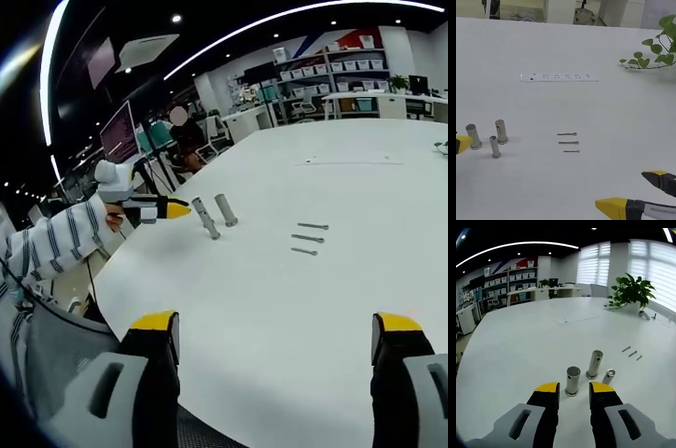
Can you tell how far pixel (220, 257) is from the camera?
[1] 0.331 m [2] 0.180 m

[1]

Please report the distance between the lens and pixel (314, 114).
[1] 15.273 m [2] 9.702 m [3] 6.163 m [4] 3.915 m

[4]

the depth at pixel (365, 109)?
[1] 1.112 m [2] 5.234 m [3] 3.123 m [4] 1.863 m

[3]

